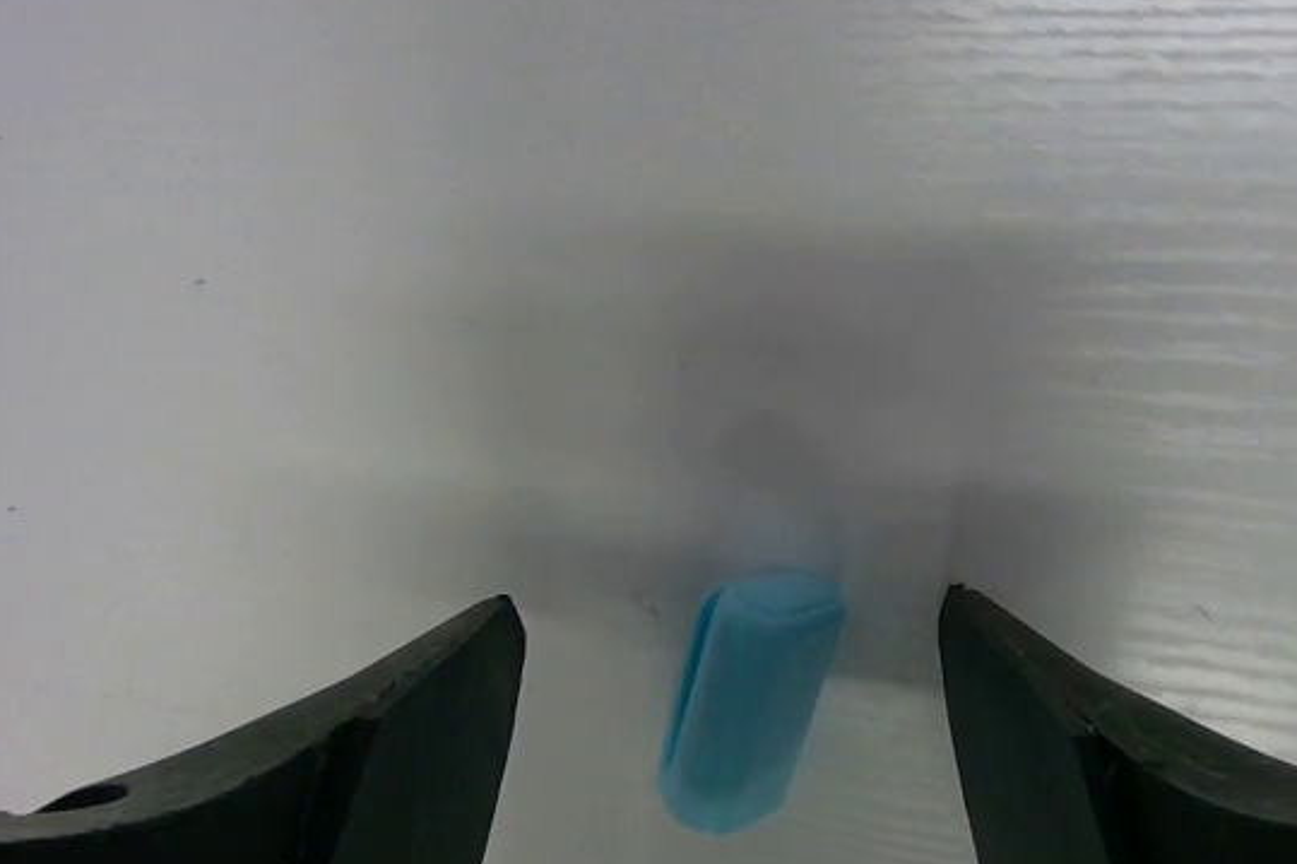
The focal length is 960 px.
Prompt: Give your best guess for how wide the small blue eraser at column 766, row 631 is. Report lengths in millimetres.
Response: 22 mm.

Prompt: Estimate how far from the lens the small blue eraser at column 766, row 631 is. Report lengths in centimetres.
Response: 14.9 cm.

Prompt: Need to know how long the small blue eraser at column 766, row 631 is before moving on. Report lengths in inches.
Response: 1.8 in.

